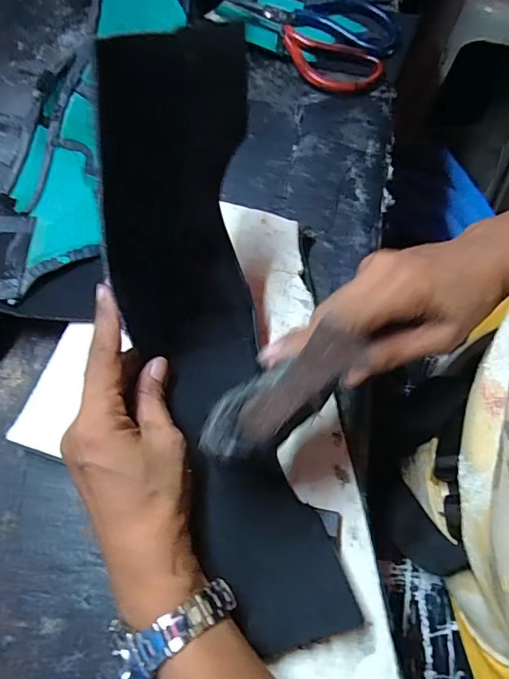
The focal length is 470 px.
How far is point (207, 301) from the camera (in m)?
0.217
